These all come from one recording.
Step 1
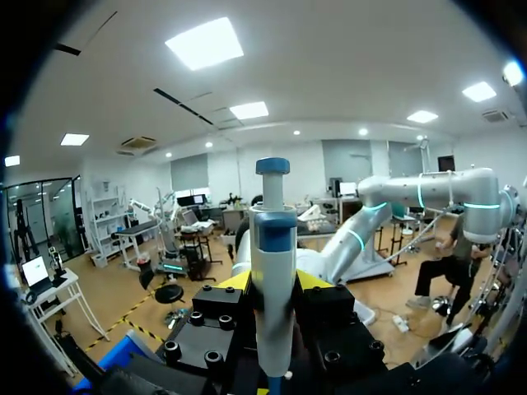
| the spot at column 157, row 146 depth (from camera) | 11.8ft |
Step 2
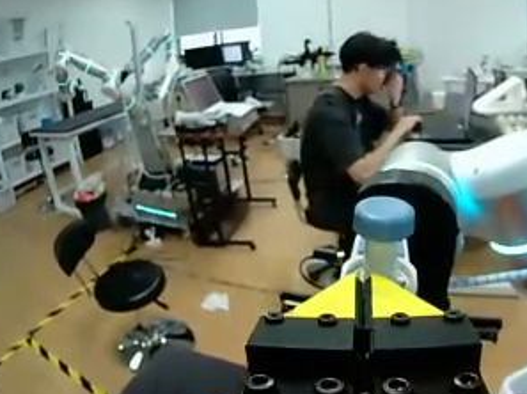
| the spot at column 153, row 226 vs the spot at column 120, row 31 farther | the spot at column 120, row 31 |
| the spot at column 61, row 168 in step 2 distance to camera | 14.0ft |
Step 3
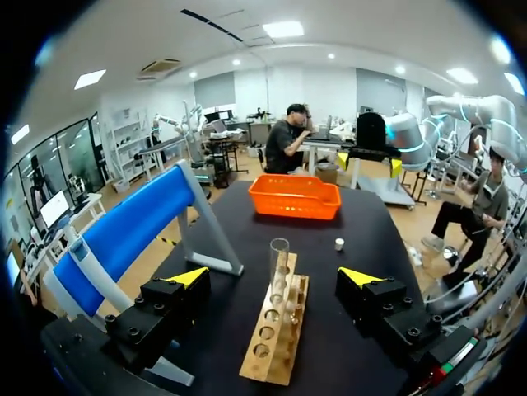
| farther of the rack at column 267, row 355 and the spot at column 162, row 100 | the spot at column 162, row 100 |
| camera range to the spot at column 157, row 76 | 9.2ft |
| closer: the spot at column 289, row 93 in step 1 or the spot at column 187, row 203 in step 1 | the spot at column 289, row 93 in step 1 |
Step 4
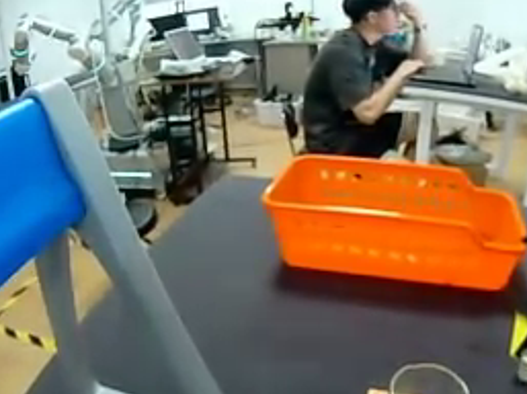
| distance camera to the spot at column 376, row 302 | 1.4ft |
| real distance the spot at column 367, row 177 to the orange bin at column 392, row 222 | 0.5ft |
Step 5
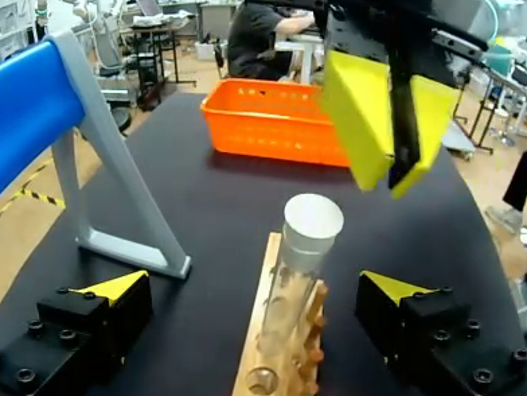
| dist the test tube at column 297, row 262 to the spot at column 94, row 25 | 9.6ft |
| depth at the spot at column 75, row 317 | 0.2ft |
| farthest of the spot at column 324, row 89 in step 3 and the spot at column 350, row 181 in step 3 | the spot at column 324, row 89 in step 3 |
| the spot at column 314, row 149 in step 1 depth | 16.7ft |
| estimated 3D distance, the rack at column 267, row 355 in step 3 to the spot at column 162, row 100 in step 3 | 19.3ft |
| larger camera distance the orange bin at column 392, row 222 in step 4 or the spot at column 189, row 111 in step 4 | the spot at column 189, row 111 in step 4 |
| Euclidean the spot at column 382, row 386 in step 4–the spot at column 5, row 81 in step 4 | 17.2ft |
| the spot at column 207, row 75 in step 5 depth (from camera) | 9.7ft |
